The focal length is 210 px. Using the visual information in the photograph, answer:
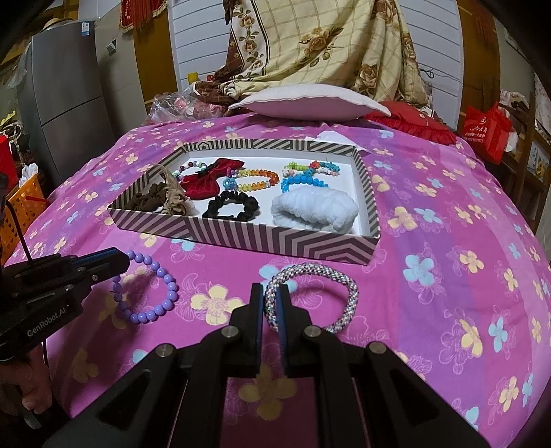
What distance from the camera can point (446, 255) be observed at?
0.177 metres

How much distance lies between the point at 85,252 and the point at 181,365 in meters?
0.282

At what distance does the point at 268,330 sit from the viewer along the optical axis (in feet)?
0.485

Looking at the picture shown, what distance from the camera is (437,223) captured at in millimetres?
218

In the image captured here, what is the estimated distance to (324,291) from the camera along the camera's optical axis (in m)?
0.168

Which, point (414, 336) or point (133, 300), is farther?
point (133, 300)

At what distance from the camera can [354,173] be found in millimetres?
299

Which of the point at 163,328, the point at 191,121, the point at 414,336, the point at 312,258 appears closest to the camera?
the point at 414,336

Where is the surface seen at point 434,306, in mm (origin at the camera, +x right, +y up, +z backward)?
(151, -64, -135)

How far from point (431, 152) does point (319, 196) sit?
0.449 meters

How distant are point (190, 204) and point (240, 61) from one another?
1006 millimetres

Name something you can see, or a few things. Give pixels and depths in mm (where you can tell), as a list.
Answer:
- box (248,238): 194 mm
- orange basket (21,207)
- silver-pink woven rope bracelet (312,296)

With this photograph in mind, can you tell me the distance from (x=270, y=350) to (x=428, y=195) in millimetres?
329

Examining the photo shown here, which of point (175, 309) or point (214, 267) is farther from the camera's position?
point (214, 267)

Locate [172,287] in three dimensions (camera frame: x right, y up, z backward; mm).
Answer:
(-86, -47, -177)

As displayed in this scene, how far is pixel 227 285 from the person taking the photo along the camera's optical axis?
18.1 cm

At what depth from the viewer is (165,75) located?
3.240 feet

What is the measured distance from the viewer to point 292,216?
0.208 metres
